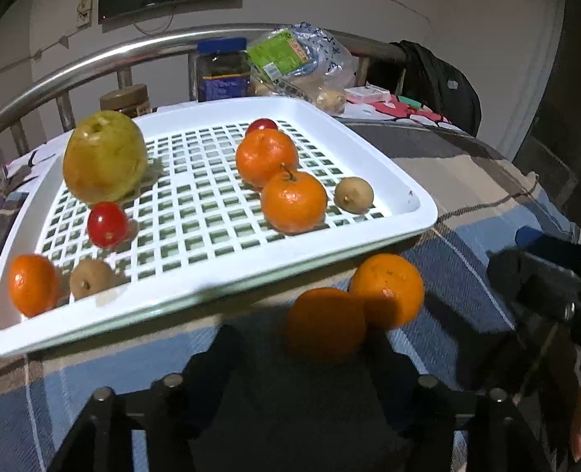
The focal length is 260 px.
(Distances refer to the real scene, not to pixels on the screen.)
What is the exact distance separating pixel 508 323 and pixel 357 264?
13.1 centimetres

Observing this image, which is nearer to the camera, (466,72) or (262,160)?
(262,160)

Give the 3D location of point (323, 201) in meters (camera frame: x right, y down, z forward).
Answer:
(0.018, -0.020, 0.145)

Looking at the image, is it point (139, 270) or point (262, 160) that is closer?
point (139, 270)

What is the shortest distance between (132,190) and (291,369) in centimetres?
17.8

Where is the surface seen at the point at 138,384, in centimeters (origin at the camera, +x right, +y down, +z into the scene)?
(-7.5, 6.9, 9.3)

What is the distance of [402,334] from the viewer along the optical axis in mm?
126

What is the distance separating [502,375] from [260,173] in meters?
0.210

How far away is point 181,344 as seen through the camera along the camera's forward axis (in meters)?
0.112

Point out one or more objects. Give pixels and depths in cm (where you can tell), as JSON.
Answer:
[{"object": "white tray", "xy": [391, 177], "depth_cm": 18.3}, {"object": "corner orange", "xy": [33, 286]}, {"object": "pear", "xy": [105, 157], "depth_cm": 13.1}]

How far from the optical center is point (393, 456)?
7.8 cm

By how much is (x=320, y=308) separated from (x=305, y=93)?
0.328 metres

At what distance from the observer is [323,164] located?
22.2cm

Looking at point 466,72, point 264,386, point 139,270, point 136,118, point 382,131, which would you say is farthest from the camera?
point 466,72

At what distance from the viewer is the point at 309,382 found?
105 mm

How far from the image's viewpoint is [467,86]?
593 millimetres

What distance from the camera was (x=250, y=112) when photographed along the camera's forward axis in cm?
28.6

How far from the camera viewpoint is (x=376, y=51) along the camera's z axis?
49.5 centimetres
